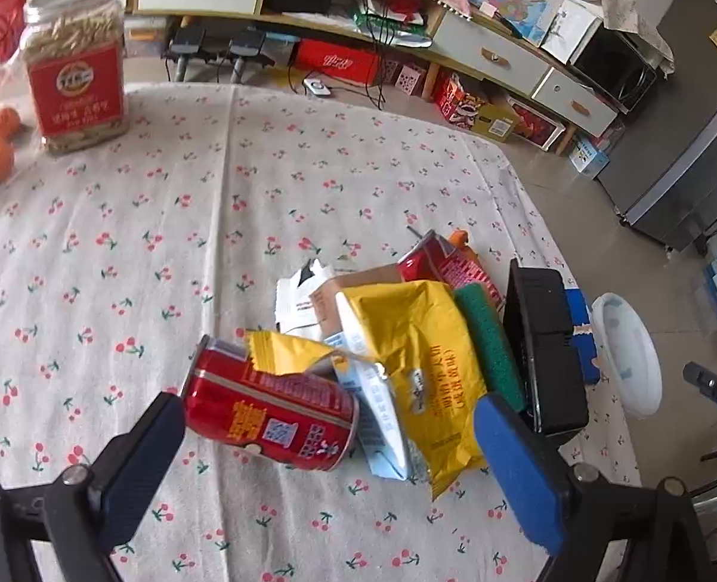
* **lens-to-spot at (293, 574) distance:** 158 millimetres
* **straight-line distance the spot at (367, 368) to the spot at (293, 574):** 128 millimetres
* **viewer distance to the spot at (463, 73):** 1139 millimetres
* **d_depth(the spot at (300, 234), the spot at (210, 386)):** 134 millimetres
